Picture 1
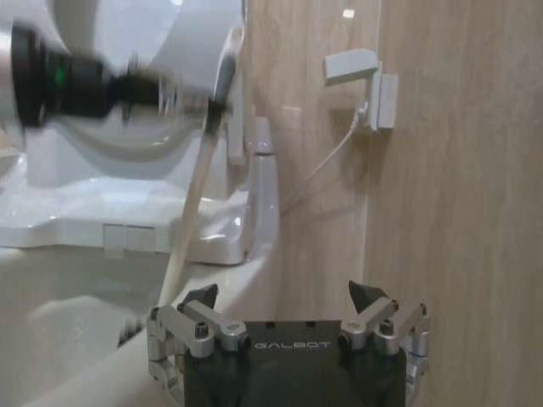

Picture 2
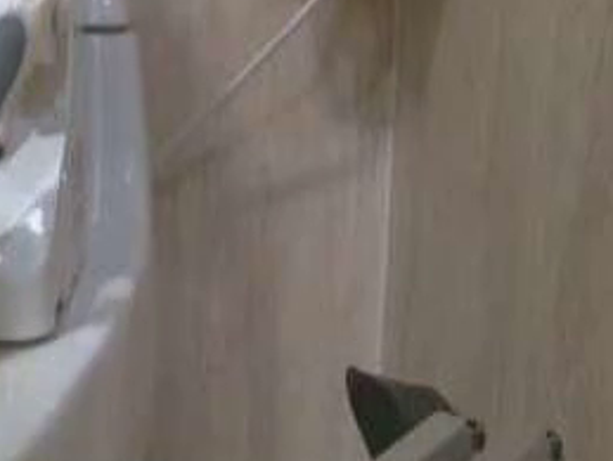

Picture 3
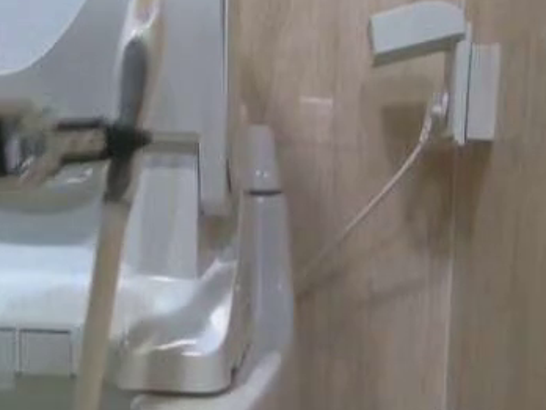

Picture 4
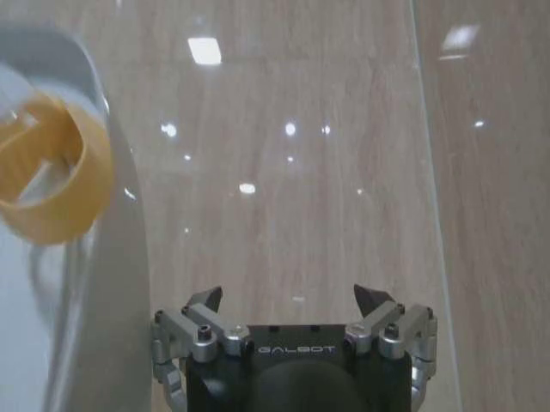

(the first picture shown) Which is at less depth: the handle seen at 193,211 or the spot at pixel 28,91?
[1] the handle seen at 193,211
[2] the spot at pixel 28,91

2

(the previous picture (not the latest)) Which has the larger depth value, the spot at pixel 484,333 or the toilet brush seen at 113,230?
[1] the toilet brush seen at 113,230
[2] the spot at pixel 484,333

2

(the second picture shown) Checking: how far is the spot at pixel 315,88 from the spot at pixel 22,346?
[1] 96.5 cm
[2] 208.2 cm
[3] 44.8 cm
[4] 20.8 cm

3

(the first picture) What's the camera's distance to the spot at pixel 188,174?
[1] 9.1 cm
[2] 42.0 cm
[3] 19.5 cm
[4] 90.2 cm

2

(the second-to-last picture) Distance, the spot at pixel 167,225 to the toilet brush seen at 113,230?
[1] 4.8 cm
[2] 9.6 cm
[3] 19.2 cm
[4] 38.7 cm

2

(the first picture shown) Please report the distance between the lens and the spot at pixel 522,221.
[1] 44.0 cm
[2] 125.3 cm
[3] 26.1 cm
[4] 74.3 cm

3

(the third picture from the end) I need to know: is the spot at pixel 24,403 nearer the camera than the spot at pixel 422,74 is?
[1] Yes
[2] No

1

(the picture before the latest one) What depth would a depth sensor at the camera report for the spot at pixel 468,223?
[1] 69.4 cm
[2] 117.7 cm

1

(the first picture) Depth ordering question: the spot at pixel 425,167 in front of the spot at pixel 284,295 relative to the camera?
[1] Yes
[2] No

1

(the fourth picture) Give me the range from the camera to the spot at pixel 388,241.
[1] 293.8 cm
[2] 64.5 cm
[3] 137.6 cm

2

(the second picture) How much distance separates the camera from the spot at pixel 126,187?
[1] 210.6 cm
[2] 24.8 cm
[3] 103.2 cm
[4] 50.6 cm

4

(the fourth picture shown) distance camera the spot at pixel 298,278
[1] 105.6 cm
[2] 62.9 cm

2

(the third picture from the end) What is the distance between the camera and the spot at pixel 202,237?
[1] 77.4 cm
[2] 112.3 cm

1

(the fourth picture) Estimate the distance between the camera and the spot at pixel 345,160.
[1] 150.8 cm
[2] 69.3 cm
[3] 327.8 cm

2

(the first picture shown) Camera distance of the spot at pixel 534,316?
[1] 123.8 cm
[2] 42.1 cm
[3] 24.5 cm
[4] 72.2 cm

3

